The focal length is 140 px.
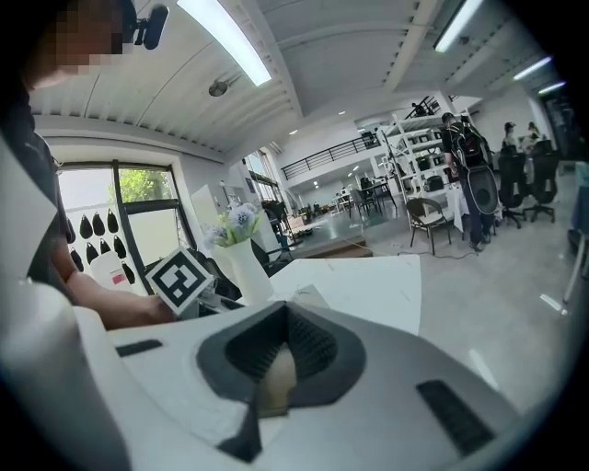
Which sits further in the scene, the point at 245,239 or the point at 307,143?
the point at 307,143

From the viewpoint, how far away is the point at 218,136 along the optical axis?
2082mm

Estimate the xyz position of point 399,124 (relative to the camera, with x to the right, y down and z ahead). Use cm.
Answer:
(166.9, -165.9, 143.2)

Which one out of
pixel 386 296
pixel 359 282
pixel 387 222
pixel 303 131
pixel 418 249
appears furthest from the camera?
pixel 303 131

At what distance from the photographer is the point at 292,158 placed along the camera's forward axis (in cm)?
430.5

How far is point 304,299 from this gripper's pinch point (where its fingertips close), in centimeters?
33.9

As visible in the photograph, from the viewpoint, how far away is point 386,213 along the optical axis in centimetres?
304.9

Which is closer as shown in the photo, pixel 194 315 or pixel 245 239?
pixel 194 315

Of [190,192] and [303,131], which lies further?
[303,131]

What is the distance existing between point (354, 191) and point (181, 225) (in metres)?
3.830

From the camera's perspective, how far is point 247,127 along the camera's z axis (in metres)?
2.175

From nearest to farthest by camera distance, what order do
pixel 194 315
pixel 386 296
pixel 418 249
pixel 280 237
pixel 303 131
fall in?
pixel 194 315 → pixel 386 296 → pixel 418 249 → pixel 280 237 → pixel 303 131

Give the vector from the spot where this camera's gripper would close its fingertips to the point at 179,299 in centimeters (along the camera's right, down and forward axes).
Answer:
(-12.7, 2.6, 2.8)

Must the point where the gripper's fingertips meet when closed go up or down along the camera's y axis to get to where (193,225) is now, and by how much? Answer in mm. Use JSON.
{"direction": "up", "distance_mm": 185}

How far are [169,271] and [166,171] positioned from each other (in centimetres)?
269.1

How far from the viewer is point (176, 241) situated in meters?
1.828

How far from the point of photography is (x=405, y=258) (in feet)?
1.473

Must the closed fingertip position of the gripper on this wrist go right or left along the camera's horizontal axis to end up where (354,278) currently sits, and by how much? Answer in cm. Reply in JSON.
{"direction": "right", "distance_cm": 25.8}

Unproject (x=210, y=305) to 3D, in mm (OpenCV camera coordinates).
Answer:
(-110, 100, 166)

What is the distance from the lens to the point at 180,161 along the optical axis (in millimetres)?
1722

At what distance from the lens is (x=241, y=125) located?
206.5 cm

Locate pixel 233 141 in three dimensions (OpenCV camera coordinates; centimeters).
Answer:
(-114.2, -191.2, 242.3)

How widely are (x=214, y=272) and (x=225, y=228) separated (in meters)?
1.337

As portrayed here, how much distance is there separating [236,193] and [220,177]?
82.5cm

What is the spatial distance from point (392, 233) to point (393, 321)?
2.881 m

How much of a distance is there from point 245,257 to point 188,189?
7.044ft

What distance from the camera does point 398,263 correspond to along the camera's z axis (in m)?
0.441
